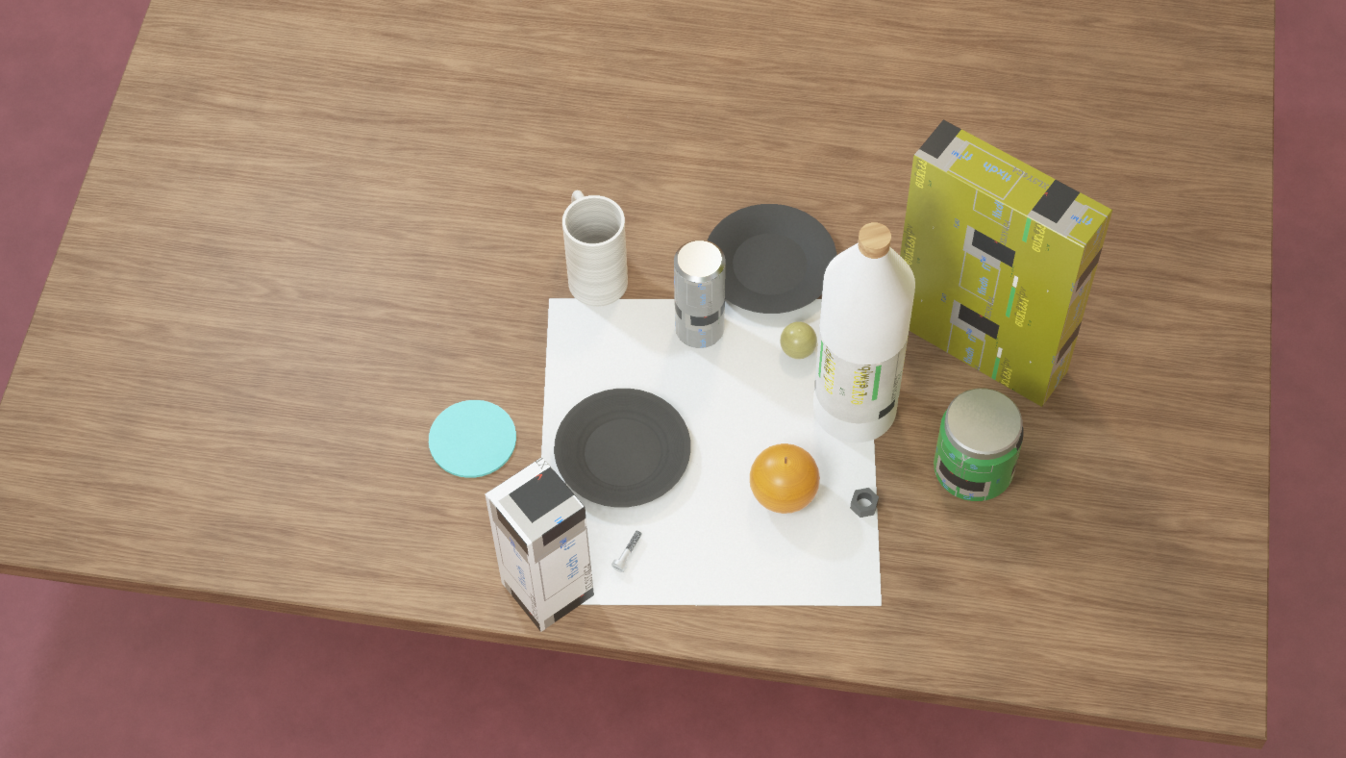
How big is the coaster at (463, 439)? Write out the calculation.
Actual size ≈ 9.1 cm
Edges: (429, 439), (515, 439)
Size in pixels = 515 − 429 = 86 px
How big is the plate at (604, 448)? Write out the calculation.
Actual size ≈ 14.2 cm
Edges: (554, 452), (691, 442)
Size in pixels = √((691 − 554)² + (452 − 442)²) = 137 px
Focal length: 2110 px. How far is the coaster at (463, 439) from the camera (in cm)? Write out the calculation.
Distance from the camera = focal length × actual size / size in pixels = 2110 × 9.1 / 86 = 223.3 cm
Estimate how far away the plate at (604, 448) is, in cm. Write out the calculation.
Distance from the camera = focal length × actual size / size in pixels = 2110 × 14.2 / 137 = 218.7 cm
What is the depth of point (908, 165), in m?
2.393
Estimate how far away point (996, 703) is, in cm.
205.8
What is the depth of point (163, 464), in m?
2.204
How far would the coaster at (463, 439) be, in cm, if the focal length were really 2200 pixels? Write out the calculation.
Distance from the camera = focal length × actual size / size in pixels = 2200 × 9.1 / 86 = 232.8 cm
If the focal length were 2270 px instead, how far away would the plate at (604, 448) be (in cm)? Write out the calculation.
Distance from the camera = focal length × actual size / size in pixels = 2270 × 14.2 / 137 = 235.3 cm
